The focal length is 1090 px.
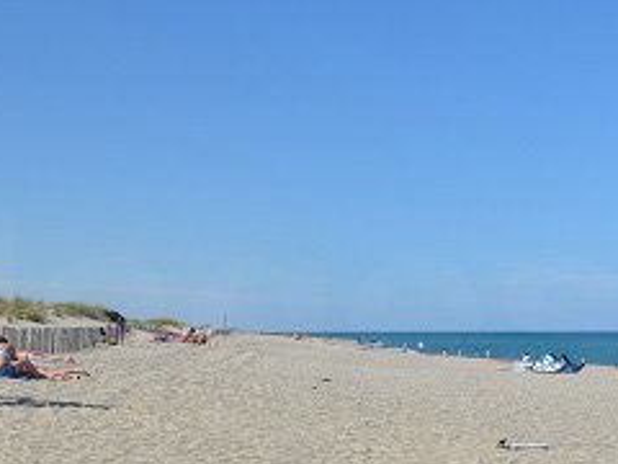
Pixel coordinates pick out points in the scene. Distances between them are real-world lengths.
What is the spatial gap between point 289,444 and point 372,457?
111 centimetres

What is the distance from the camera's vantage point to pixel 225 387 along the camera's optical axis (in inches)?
754

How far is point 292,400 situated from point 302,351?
92.4ft

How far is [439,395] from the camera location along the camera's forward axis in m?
20.3

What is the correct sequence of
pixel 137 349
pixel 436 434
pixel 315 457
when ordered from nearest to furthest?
pixel 315 457, pixel 436 434, pixel 137 349

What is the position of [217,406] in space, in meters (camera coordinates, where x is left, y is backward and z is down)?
(1.31, -15.54, 2.51)

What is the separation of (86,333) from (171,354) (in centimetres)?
483

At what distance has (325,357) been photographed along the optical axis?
134 ft

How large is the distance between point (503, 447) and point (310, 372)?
15.2 meters

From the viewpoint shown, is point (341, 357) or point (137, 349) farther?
point (341, 357)

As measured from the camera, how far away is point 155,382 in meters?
19.6

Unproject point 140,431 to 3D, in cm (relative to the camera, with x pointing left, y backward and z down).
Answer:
(190, -1220, 226)

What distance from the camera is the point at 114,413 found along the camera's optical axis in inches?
549

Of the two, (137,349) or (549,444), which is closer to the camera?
(549,444)

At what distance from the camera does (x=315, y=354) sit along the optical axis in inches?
1696

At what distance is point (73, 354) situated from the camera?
28.9 m

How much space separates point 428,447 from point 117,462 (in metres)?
3.67

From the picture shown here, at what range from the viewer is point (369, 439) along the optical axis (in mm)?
12364

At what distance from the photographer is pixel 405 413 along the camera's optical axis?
1591 centimetres

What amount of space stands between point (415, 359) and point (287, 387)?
80.1 ft

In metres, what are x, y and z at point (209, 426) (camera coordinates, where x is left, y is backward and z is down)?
(1.18, -12.92, 2.33)

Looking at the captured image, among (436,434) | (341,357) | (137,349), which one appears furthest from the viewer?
(341,357)

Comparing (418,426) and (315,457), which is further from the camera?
(418,426)
